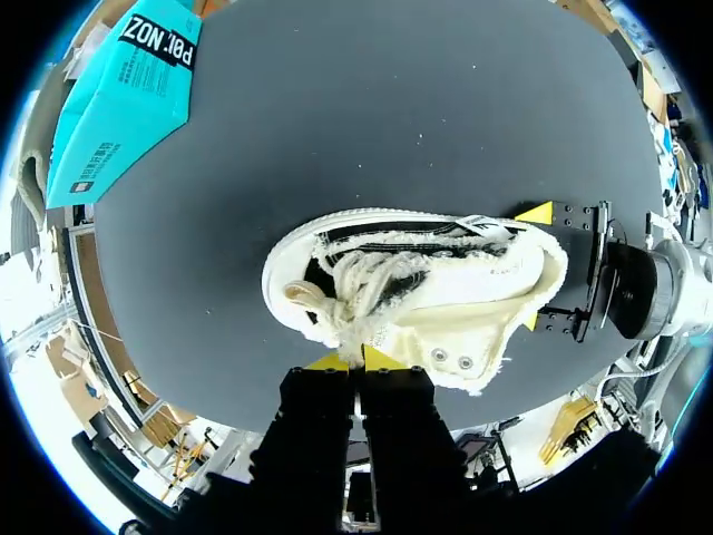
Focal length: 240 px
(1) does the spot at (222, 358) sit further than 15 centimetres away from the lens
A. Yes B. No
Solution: A
